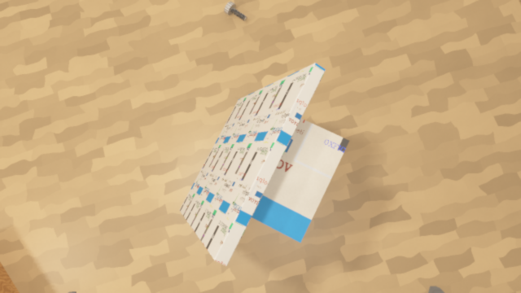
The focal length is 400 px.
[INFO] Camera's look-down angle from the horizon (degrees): 77
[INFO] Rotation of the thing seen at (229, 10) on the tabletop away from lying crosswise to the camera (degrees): 38
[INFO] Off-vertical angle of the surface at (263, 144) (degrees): 26
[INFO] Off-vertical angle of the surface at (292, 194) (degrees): 90
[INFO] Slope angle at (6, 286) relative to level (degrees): 90
